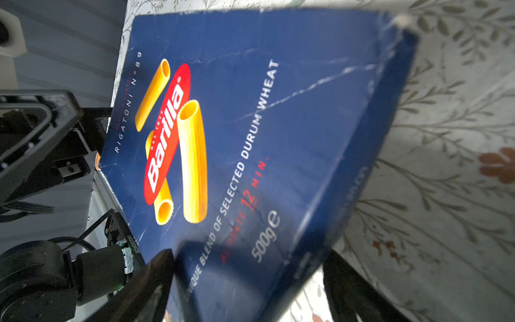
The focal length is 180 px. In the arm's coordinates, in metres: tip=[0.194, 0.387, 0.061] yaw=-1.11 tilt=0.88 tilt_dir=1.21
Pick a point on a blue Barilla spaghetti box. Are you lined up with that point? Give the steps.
Blue Barilla spaghetti box: at (256, 102)
Going straight down, the gripper lands at: (246, 260)
Gap right in the picture: about 0.025 m
Gap up in the picture: about 0.067 m
Picture right, in the arm's axes = (cos(yaw), sin(yaw)) = (cos(-1.11), sin(-1.11)) = (0.445, -0.896)
Picture up, in the arm's axes = (-sin(yaw), cos(yaw)) = (0.896, 0.445)
Move = gap right * picture right + gap up * picture up = 0.025 * (0.445, -0.896) + 0.067 * (0.896, 0.445) = (0.071, 0.007) m
New position = tip + move = (0.194, 0.387) + (0.071, 0.007) = (0.265, 0.394) m
Length of the move = sqrt(0.071^2 + 0.007^2) = 0.071 m
Lined up (within 0.02 m)? 0.071 >= 0.02, so no
